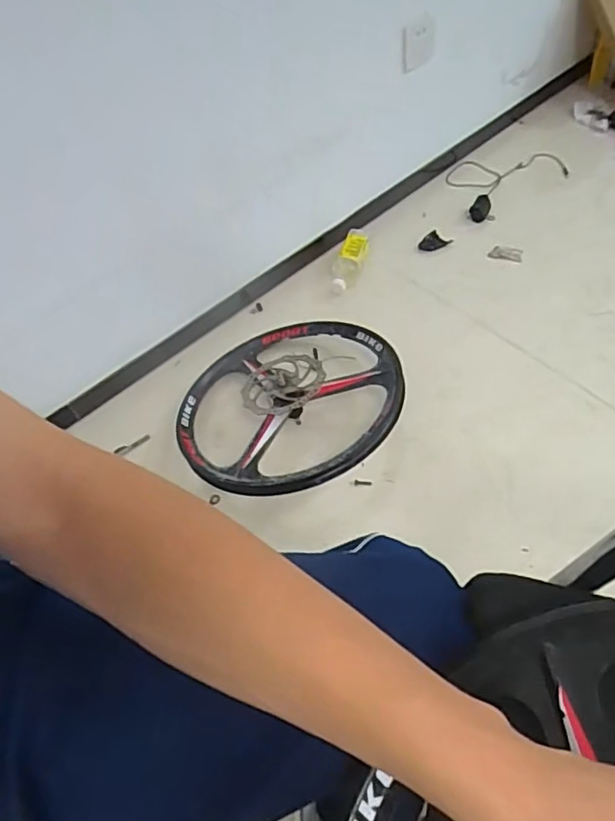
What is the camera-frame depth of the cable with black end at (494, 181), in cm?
152.3
